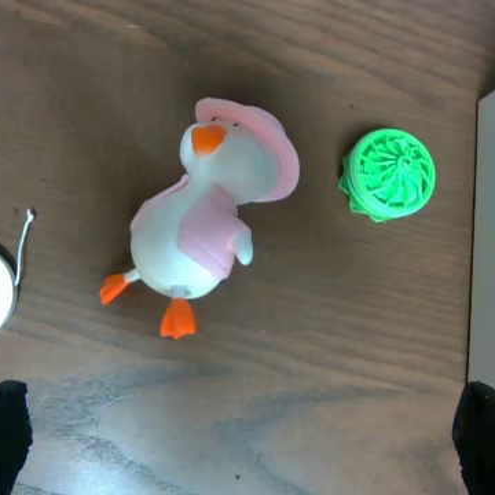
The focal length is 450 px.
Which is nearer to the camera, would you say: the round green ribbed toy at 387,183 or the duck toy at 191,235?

the duck toy

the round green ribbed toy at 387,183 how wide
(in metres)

~0.052 m

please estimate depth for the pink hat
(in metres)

~0.224 m

